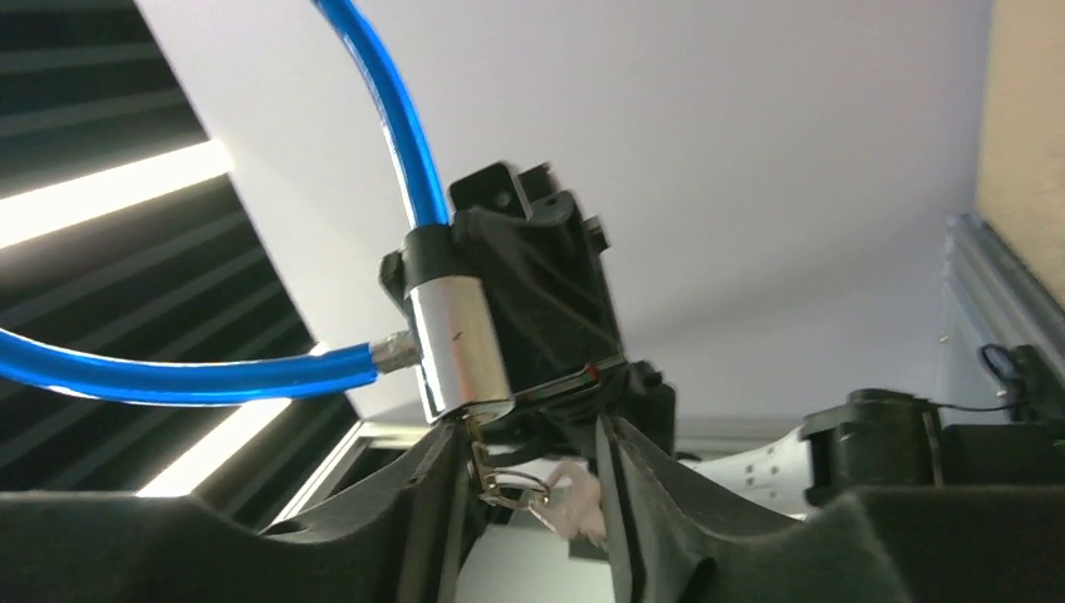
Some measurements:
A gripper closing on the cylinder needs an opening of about 22 mm.
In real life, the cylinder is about 36 mm long.
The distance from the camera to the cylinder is 155 mm.
